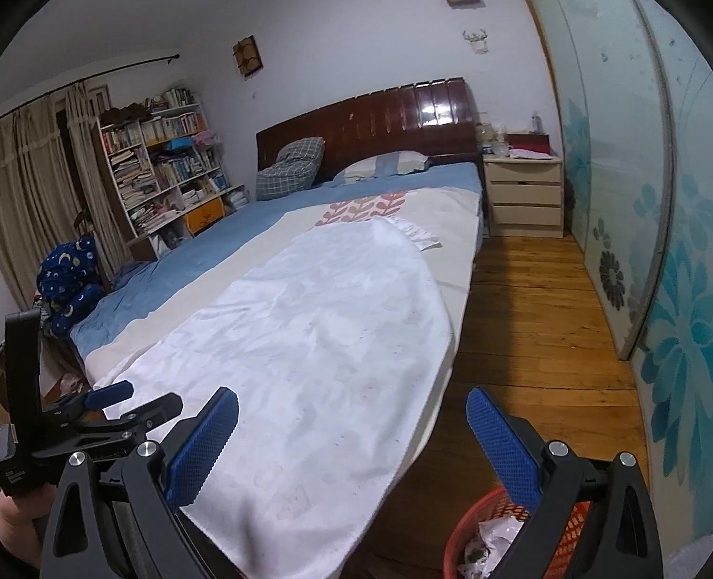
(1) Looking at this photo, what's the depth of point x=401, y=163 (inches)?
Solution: 62.9 in
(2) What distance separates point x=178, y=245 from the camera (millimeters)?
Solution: 1987 mm
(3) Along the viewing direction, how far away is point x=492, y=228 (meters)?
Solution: 1.643 m
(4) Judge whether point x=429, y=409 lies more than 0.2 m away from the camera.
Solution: yes
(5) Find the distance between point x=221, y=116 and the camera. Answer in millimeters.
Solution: 2271 mm
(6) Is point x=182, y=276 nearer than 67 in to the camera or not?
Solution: yes
